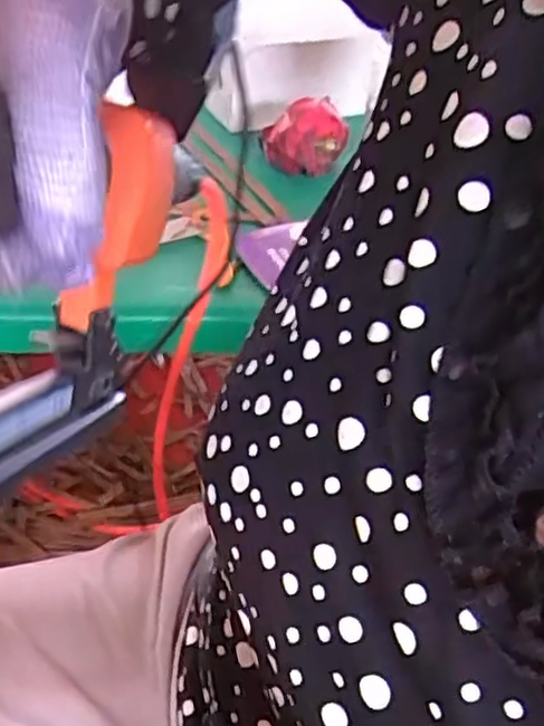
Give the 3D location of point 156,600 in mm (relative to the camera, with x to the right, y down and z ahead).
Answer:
(-67, 139, 427)

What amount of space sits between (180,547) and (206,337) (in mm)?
198

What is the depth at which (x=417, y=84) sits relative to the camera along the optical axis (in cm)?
21.8

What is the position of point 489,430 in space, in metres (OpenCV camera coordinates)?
(0.045, 0.015, 0.159)

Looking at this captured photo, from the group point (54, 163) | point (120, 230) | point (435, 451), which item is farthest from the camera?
point (120, 230)

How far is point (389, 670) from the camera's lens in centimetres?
17.9

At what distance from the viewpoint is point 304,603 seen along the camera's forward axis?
0.200 meters

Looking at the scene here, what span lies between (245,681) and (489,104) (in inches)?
7.95

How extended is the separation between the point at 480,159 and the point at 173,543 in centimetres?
33.3

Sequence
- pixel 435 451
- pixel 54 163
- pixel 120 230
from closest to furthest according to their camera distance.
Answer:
pixel 435 451
pixel 54 163
pixel 120 230

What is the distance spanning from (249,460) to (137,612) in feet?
0.796

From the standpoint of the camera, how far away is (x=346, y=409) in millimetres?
202

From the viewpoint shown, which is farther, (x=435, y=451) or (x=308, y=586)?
(x=308, y=586)

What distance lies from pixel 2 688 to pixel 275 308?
0.285 meters

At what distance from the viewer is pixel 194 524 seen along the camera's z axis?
1.528 feet

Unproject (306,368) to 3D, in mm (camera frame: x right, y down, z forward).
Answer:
(10, 2, 220)

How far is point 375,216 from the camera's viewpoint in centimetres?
21.6

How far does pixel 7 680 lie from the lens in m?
0.399

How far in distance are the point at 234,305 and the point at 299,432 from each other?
1.304ft

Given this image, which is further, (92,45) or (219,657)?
(219,657)

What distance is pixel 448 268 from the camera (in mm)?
182

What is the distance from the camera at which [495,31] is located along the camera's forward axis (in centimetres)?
18.7

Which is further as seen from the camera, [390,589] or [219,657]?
[219,657]
